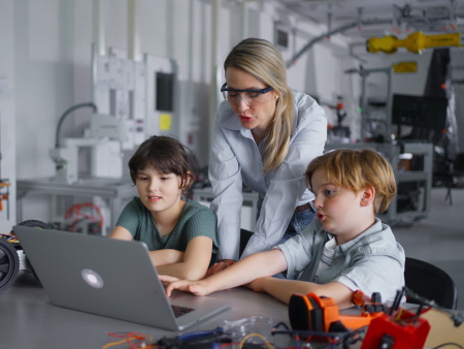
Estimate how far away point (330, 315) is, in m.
1.03
